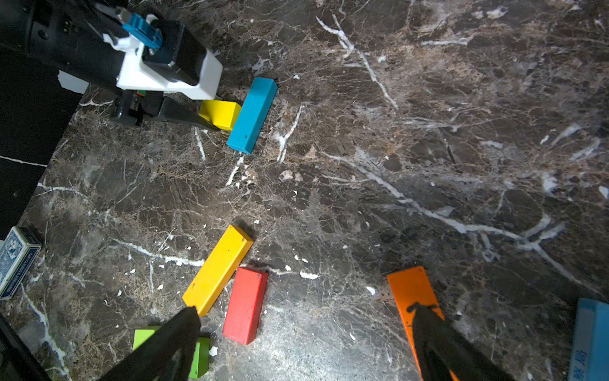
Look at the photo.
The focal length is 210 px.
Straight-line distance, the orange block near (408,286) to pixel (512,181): 12 cm.
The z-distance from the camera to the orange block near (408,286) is 17 cm.
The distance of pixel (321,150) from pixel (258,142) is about 8 cm.
